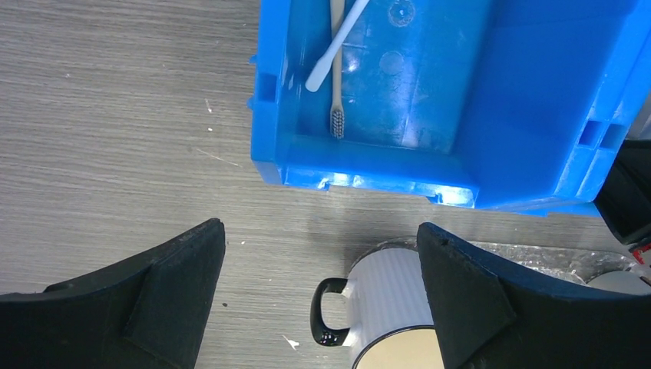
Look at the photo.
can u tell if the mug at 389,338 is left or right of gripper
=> right
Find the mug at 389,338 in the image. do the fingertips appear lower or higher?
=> higher
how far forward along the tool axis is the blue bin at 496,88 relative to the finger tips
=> roughly 101 mm
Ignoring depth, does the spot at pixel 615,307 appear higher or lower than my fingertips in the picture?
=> lower
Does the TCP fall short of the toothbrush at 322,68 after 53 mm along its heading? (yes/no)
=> yes
